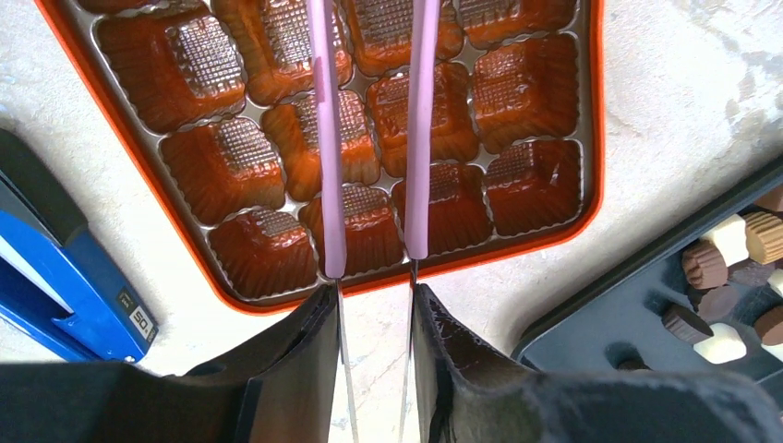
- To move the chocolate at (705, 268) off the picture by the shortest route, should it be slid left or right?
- right
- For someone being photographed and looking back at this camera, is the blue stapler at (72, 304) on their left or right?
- right
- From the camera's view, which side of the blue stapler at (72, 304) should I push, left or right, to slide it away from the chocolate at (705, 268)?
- right
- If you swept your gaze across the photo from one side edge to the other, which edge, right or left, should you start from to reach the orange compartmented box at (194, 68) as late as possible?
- right
